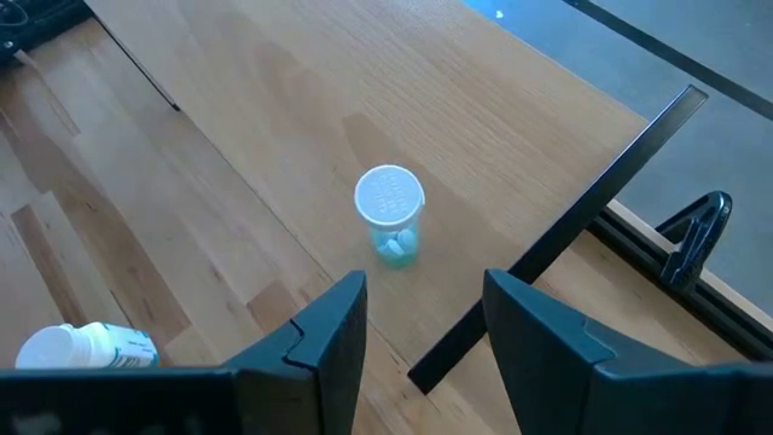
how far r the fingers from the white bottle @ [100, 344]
About 28.9 cm from the white bottle @ [100, 344].
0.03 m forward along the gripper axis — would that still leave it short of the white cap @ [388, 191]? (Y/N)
Y
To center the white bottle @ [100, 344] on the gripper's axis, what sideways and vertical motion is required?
It's 22.2 cm left and 12.8 cm down in the gripper's frame.
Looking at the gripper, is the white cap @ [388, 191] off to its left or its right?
Left, that's it.
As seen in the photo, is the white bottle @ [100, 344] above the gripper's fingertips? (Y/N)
N.
